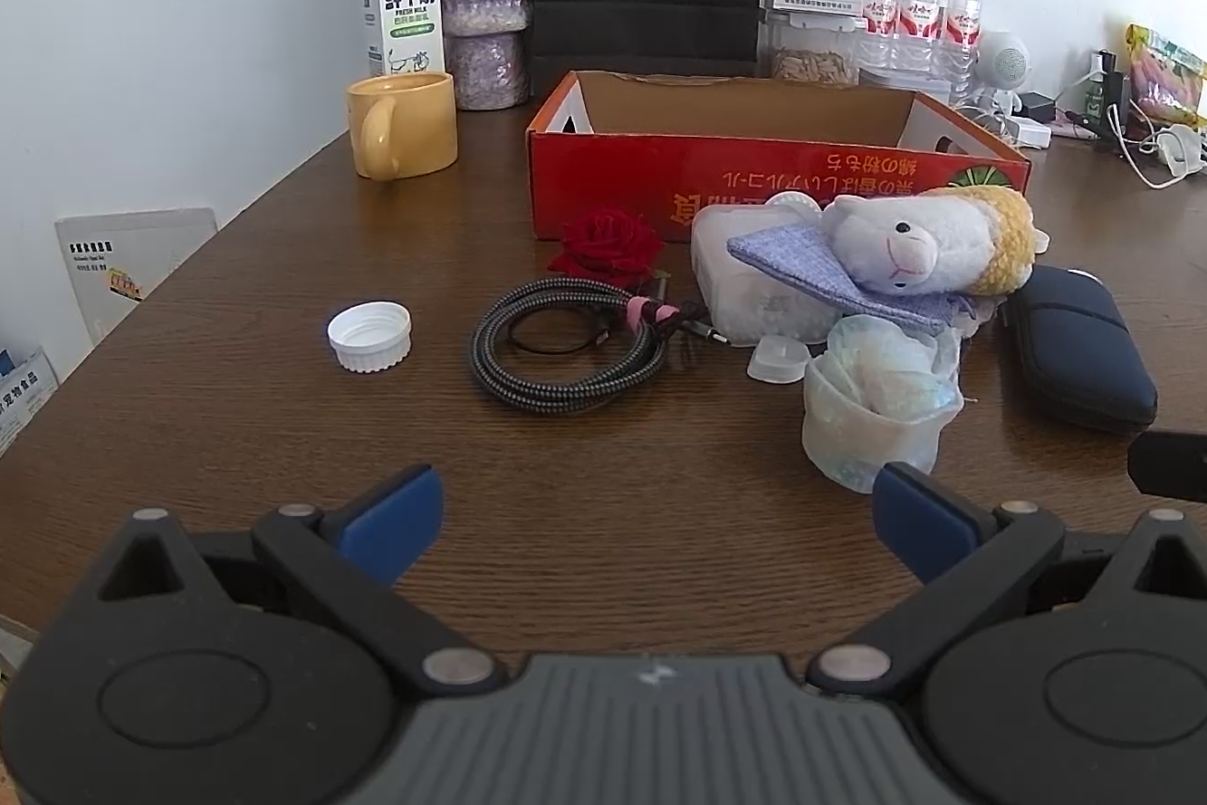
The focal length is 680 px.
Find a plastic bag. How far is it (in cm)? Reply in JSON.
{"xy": [881, 394], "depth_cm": 21.1}
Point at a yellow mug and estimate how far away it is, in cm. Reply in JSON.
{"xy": [403, 116], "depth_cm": 51.0}
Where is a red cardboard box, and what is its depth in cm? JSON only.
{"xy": [660, 148], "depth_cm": 39.1}
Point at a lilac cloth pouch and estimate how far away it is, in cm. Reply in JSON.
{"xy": [796, 255], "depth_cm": 29.4}
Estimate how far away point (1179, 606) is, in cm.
5.5
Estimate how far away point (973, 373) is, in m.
0.31
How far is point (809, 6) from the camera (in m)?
0.65
